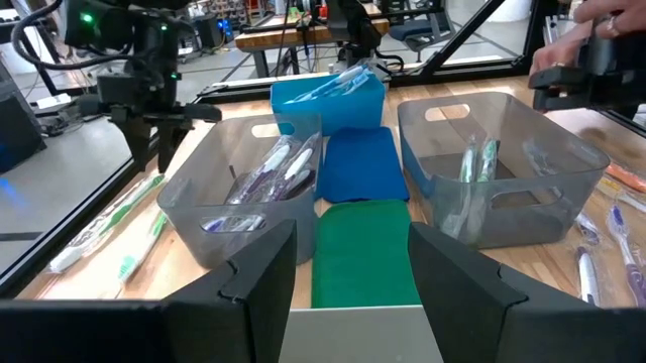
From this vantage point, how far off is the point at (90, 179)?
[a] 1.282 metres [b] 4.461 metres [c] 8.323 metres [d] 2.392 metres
[d] 2.392 metres
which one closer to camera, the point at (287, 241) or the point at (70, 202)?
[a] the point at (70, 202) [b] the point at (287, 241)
[b] the point at (287, 241)
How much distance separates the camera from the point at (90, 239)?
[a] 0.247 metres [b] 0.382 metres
[b] 0.382 metres
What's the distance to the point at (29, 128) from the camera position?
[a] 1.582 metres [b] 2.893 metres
[b] 2.893 metres
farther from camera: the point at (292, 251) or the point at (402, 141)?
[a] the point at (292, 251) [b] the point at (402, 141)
[b] the point at (402, 141)
